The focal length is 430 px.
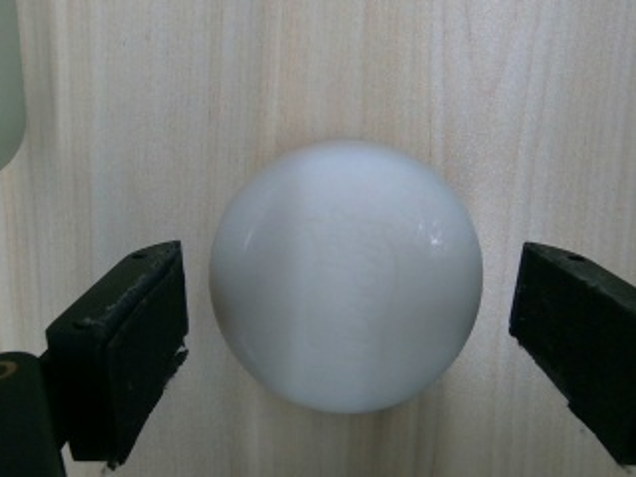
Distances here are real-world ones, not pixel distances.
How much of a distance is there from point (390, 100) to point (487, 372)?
89mm

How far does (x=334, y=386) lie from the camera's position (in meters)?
0.098

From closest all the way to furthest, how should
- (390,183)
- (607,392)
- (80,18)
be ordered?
(607,392), (390,183), (80,18)

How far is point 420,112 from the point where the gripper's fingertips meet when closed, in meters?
0.052

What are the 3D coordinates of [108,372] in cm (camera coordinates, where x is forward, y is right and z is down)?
(6.4, -3.1, 2.0)

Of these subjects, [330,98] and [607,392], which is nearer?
[607,392]

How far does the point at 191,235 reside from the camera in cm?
13.2

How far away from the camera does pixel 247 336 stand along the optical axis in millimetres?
98

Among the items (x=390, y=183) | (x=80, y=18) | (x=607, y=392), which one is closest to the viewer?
(x=607, y=392)

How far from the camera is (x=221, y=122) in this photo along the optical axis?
0.421ft

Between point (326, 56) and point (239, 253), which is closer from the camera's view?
point (239, 253)

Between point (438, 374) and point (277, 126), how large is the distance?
81mm

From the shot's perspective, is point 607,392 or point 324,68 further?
point 324,68

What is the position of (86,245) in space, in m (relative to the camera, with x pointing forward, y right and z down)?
(0.133, -0.072, 0.002)

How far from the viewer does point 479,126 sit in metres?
0.128

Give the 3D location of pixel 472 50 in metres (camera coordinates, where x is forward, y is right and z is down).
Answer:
(0.125, 0.045, -0.055)

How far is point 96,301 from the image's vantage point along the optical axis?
70mm

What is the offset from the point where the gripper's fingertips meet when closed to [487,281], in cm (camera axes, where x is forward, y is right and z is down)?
(1.9, 4.4, 0.6)

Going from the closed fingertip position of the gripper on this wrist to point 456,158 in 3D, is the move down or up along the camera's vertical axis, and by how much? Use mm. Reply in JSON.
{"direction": "up", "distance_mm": 32}

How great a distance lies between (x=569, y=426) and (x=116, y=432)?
0.136m

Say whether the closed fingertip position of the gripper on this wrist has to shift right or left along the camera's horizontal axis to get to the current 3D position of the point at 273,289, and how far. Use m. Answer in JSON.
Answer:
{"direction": "left", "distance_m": 0.018}

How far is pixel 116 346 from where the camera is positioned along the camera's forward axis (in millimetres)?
65

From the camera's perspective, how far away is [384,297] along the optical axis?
9.6 cm

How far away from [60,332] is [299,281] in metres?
0.048

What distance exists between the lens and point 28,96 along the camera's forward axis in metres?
0.128

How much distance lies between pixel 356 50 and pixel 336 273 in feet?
0.229

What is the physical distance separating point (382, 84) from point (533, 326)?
0.256ft
